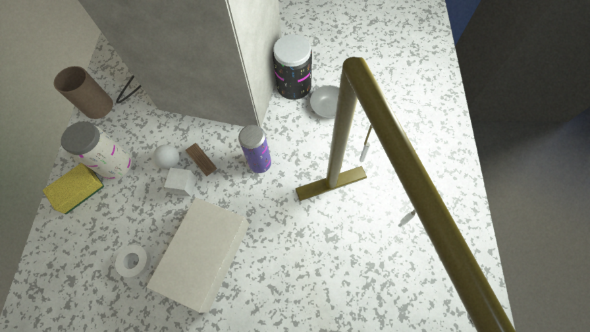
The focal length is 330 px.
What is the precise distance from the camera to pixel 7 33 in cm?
184.6

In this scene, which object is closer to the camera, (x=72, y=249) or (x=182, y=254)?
(x=182, y=254)

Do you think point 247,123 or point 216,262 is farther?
point 247,123

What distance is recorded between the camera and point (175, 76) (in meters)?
0.676

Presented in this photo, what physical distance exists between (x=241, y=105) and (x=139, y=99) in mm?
315

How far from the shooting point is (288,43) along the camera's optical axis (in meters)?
0.730

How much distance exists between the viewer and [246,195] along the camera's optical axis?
2.416ft

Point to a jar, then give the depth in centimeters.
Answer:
[96, 150], 65.4 centimeters

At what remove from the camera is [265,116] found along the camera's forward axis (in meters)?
0.818

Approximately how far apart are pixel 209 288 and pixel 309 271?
0.197 meters

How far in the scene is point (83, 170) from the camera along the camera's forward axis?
73.2 cm

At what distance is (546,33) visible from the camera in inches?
41.12

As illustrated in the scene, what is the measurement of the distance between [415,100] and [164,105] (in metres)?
0.619

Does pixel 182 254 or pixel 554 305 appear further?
pixel 554 305

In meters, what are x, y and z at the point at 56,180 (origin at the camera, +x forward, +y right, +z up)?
(0.725, -0.524, -0.033)

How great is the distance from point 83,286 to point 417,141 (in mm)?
786

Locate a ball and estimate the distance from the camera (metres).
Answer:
[166,157], 0.723 metres

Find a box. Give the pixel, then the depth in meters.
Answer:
(199, 255), 0.625 meters

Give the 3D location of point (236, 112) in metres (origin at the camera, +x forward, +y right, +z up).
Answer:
(0.752, -0.133, 0.122)

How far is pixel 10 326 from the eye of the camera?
644 mm
